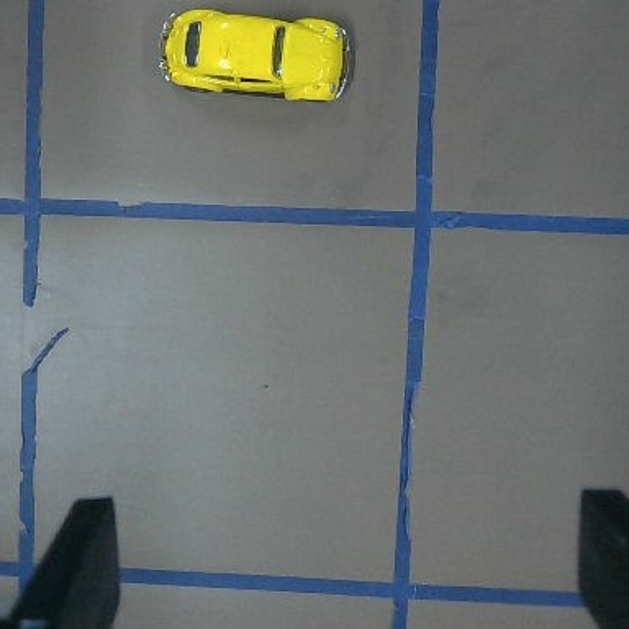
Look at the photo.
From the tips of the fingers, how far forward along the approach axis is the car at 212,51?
290 mm
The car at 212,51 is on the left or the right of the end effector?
left
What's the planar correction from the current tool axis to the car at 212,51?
56 mm to the left; 138 mm up
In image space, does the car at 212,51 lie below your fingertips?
no
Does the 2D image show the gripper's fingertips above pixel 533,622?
yes
